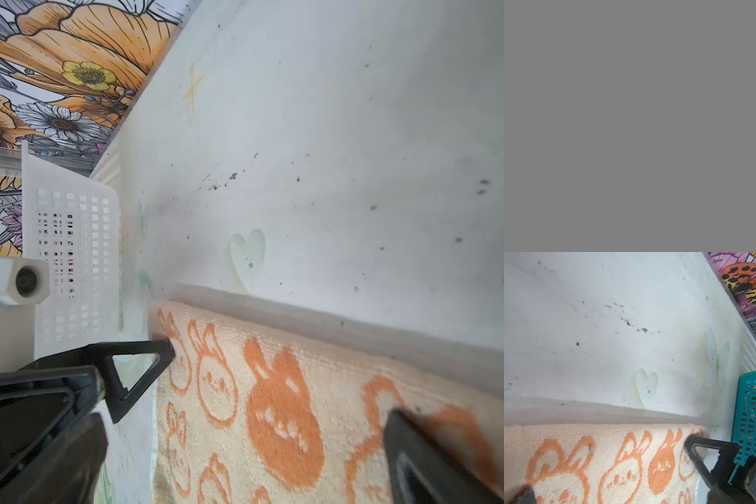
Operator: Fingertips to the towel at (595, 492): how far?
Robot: 3.9 centimetres.
